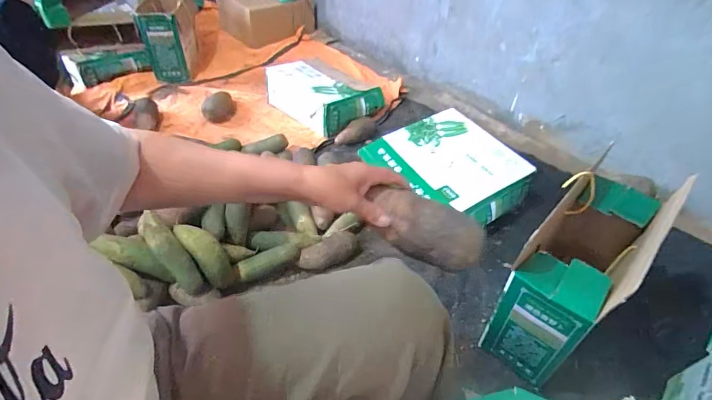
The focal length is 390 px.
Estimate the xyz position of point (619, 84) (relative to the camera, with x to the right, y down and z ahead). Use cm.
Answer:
(73.2, -32.1, 107.3)

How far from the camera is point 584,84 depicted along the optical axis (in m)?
1.140

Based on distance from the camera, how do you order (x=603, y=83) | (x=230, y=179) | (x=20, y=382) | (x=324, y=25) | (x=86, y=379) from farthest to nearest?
(x=324, y=25), (x=603, y=83), (x=230, y=179), (x=86, y=379), (x=20, y=382)

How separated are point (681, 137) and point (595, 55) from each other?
309 mm

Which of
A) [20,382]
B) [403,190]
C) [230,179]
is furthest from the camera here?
[403,190]

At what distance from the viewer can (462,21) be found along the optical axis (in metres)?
1.327

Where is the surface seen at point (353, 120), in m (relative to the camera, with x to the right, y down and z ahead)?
(-0.008, -0.262, 1.270)

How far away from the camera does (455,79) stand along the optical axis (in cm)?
147.5

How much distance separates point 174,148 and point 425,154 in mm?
791

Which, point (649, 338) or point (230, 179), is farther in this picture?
point (649, 338)

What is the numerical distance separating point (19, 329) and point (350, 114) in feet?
3.741

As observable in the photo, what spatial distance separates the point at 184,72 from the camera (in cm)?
142.1

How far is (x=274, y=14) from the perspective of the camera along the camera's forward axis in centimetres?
168.5

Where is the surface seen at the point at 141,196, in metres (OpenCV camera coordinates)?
(-0.221, -0.004, 0.399)

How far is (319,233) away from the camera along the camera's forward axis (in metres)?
1.001

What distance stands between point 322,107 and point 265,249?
0.545 meters

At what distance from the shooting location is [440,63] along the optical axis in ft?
4.890

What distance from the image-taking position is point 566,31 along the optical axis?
1.103m

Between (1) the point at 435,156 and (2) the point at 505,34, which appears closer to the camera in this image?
(1) the point at 435,156

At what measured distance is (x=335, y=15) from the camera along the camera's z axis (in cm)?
166.8

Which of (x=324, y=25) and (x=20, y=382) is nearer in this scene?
(x=20, y=382)

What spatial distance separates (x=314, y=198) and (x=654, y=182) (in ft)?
3.642

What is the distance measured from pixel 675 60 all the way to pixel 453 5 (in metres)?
0.667
